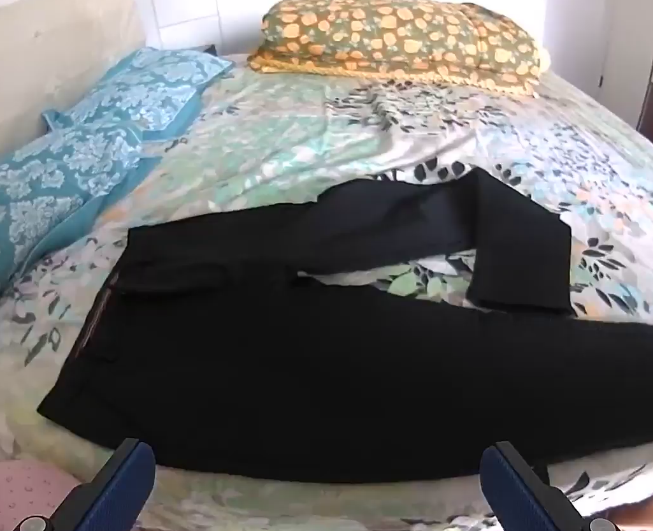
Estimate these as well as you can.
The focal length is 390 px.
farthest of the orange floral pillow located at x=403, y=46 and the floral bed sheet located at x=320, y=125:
orange floral pillow
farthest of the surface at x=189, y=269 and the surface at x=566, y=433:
surface at x=189, y=269
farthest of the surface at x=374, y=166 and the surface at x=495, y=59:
surface at x=495, y=59
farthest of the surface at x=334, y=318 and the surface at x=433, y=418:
surface at x=334, y=318
